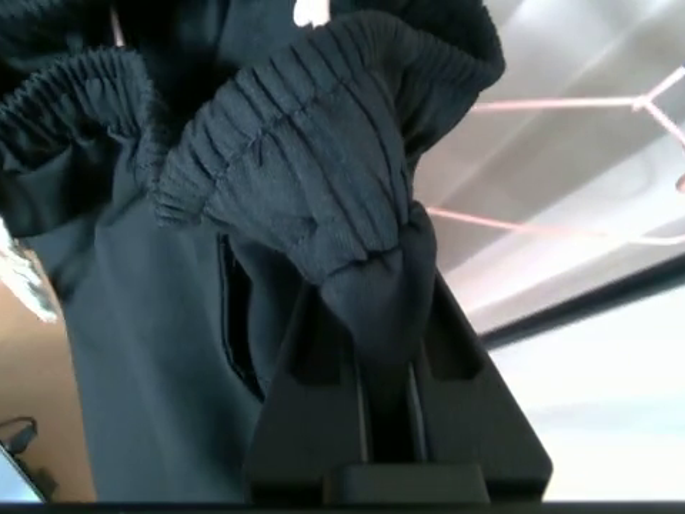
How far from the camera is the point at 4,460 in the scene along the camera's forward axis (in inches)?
30.02

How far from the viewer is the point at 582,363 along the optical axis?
0.763 m

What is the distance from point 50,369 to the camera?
1044 mm

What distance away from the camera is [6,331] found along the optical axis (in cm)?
104.0

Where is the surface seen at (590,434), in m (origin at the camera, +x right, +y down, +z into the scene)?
(0.460, 0.331, 0.857)

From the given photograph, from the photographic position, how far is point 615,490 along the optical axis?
0.902m

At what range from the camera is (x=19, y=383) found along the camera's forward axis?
1.012 m

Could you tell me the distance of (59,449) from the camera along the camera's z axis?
99.6 cm

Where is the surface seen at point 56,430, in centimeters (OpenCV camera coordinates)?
(-64.6, 39.2, 100.6)

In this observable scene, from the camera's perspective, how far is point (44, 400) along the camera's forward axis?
3.339 ft

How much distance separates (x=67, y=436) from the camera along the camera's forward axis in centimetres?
100.5

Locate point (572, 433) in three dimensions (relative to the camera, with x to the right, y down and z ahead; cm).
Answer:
(44.6, 34.2, 89.2)
